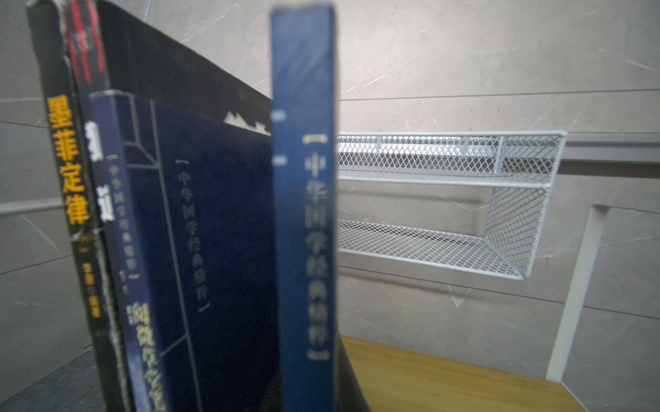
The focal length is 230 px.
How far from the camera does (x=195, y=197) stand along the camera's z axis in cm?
8.0

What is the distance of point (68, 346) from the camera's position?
0.513 meters

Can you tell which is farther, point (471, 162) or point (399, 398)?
point (471, 162)

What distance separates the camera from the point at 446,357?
0.363 meters

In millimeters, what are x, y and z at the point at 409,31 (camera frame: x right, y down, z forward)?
(132, -228, 322)

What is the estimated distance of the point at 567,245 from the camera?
0.999 feet

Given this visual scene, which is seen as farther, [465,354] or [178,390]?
[465,354]

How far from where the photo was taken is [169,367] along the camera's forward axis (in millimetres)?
67

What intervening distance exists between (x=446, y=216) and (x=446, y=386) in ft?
0.692

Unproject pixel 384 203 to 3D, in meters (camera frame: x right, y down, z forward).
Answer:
(0.110, -0.004, 0.365)

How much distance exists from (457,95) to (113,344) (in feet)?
1.315

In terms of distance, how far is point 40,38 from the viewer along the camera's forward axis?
0.070 m

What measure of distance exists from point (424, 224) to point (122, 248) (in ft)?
1.186

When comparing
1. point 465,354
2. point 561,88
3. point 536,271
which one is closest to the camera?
point 561,88

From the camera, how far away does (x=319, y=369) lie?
50 millimetres

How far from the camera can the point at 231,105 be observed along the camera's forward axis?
0.116m

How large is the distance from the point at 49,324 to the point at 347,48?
2.521 feet
